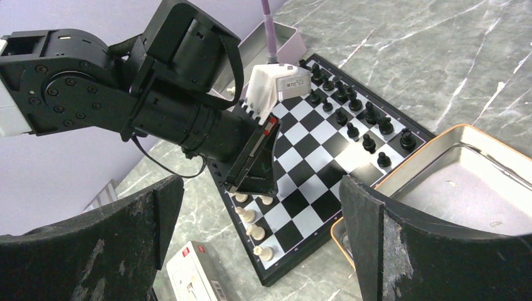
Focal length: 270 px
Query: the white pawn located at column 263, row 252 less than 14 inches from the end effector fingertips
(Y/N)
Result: Y
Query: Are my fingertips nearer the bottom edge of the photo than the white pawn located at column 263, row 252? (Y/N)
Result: N
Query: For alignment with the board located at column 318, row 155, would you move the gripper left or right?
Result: right
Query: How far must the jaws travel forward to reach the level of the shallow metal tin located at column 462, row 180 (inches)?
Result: 3.5
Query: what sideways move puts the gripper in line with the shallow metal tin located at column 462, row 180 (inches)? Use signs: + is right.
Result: 8.7
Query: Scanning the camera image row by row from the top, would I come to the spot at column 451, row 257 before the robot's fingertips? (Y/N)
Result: N
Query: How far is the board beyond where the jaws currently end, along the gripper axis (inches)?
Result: 6.5
